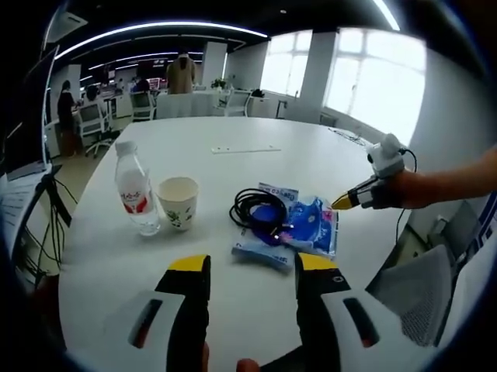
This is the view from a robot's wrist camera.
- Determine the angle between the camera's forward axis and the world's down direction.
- 55°
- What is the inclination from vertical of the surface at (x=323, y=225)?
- 74°
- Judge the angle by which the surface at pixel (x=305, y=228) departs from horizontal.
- 12°
